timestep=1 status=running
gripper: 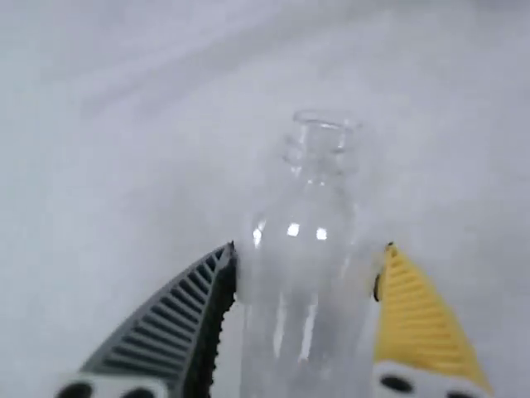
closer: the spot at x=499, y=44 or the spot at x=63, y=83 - The spot at x=499, y=44
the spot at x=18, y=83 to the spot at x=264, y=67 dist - 9.6 cm
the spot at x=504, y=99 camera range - 10.7 cm
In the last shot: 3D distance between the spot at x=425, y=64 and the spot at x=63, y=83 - 12.3 cm
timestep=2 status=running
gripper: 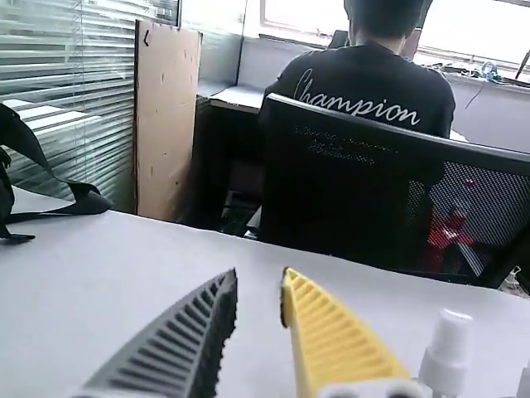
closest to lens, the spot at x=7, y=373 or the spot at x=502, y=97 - The spot at x=7, y=373
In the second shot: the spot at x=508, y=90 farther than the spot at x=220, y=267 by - 152.8 cm
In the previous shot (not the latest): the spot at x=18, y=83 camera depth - 14.1 cm
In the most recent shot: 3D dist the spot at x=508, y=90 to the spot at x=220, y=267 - 213.1 cm
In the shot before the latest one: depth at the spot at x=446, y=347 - 8.7 cm
